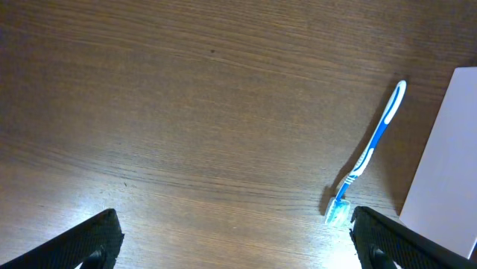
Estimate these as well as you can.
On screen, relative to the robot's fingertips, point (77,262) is lower.
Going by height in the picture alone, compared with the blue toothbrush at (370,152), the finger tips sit lower.
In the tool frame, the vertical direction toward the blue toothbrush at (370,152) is down.
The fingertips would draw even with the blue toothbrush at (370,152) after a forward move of 17.5 centimetres.
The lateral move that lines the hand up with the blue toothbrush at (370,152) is 15.4 centimetres to the right.
